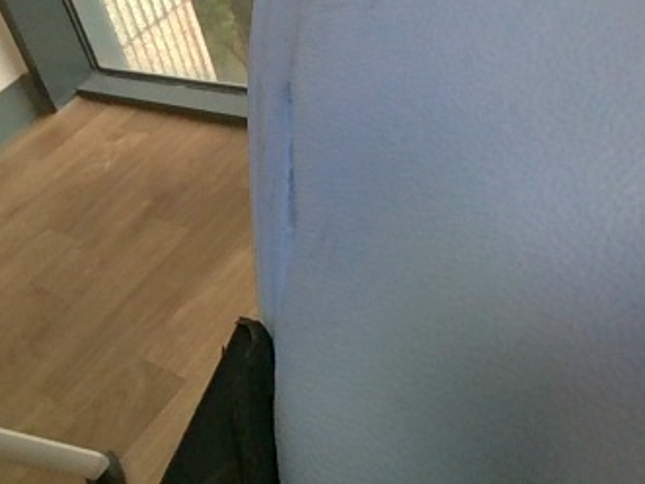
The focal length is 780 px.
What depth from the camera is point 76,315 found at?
112.9cm

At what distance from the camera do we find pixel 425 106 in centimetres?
7.2

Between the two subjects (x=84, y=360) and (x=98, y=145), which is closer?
(x=84, y=360)

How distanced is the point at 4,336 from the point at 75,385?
0.619 ft

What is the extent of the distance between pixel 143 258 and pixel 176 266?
0.068 metres

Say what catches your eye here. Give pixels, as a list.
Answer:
- pale slide sandal (560,207)

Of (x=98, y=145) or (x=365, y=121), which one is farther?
(x=98, y=145)

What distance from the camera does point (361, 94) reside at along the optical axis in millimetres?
74

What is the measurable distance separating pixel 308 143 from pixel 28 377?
1.064 metres

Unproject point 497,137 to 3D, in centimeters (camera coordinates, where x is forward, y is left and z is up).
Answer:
(7.1, -1.5, 0.9)

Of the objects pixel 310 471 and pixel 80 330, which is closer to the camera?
pixel 310 471

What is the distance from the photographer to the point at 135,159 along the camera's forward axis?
58.43 inches

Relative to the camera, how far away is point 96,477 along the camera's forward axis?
2.955 feet

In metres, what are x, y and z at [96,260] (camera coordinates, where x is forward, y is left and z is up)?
(1.235, 0.367, -0.031)

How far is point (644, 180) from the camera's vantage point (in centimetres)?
7.3

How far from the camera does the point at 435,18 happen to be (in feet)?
0.241

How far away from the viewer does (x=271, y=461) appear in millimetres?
73

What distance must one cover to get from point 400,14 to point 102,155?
5.010 ft
